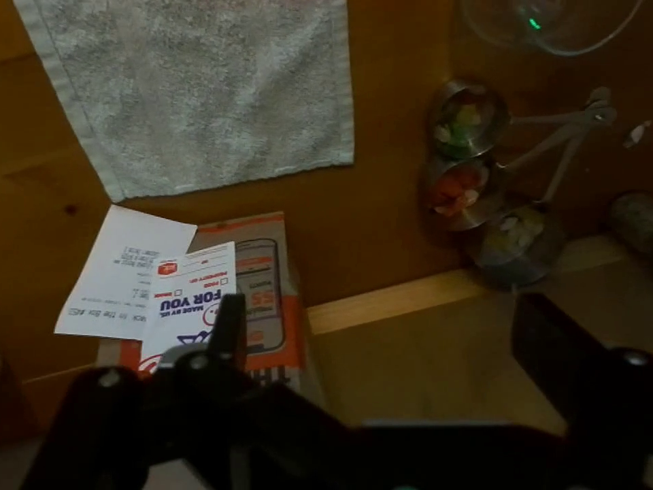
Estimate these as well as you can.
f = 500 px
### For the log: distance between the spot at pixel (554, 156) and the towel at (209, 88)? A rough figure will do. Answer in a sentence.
The 3D distance between the spot at pixel (554, 156) and the towel at (209, 88) comes to 12 in.

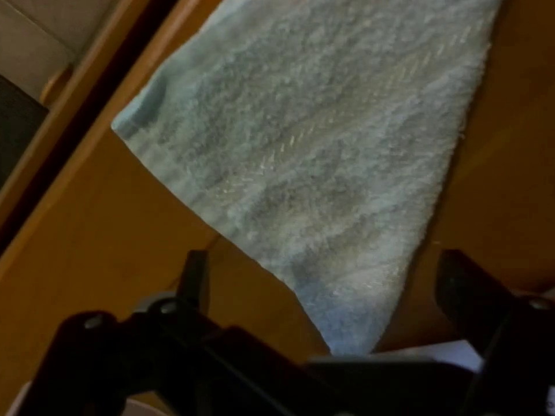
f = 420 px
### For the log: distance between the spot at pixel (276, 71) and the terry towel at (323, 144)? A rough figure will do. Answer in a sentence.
The 3D distance between the spot at pixel (276, 71) and the terry towel at (323, 144) comes to 2 in.

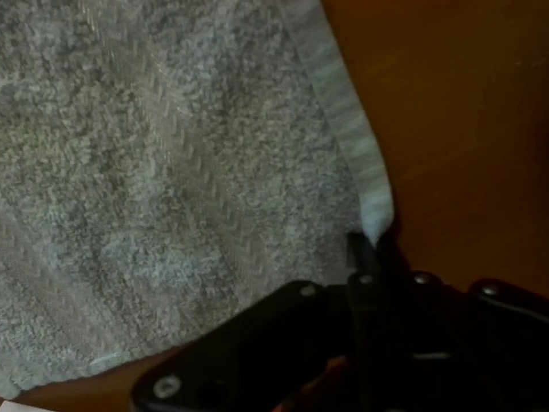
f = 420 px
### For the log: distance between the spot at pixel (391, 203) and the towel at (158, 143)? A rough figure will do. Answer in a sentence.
The 3D distance between the spot at pixel (391, 203) and the towel at (158, 143) comes to 4 in.

